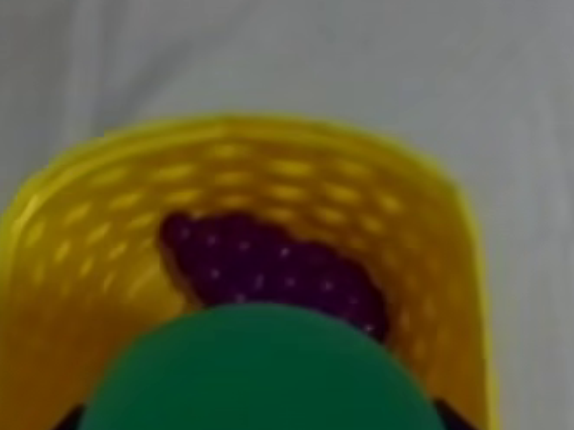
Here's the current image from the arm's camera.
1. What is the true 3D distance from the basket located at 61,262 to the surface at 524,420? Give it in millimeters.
254 millimetres
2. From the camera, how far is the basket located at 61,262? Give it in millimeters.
298 millimetres
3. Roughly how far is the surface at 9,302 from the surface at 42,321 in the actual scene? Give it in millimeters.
29 millimetres
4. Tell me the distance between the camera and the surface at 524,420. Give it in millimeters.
338 millimetres
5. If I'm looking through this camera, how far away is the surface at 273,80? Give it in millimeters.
404 millimetres
